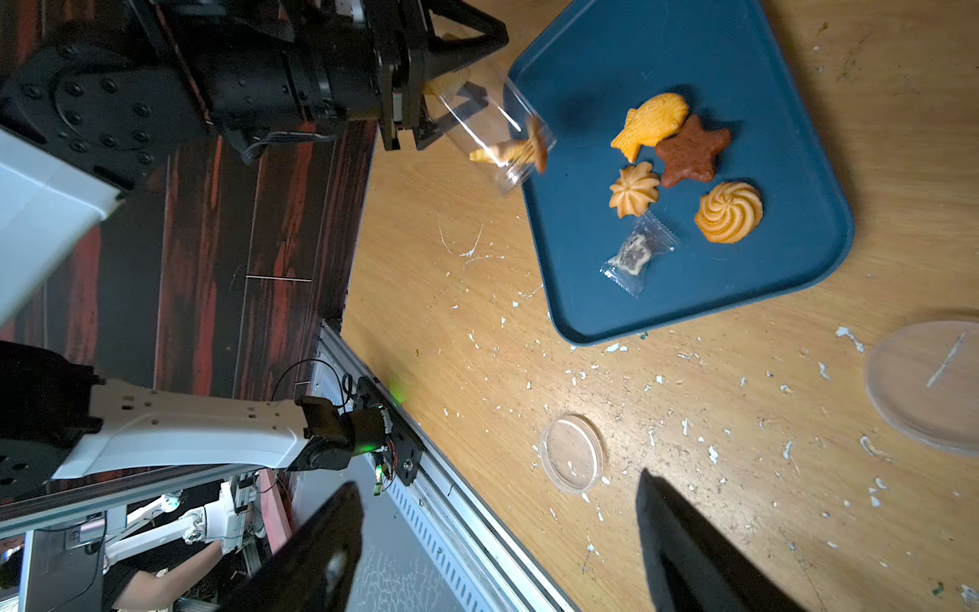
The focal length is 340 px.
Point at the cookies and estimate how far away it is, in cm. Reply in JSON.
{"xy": [692, 153], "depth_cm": 25.5}
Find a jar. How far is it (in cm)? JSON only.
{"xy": [497, 137], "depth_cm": 27.2}
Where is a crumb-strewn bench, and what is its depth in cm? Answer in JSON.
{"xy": [688, 424], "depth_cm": 27.0}
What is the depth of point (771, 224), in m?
0.237
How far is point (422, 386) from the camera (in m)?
0.505
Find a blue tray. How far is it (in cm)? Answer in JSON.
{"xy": [688, 47], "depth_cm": 27.5}
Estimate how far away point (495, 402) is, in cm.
40.8
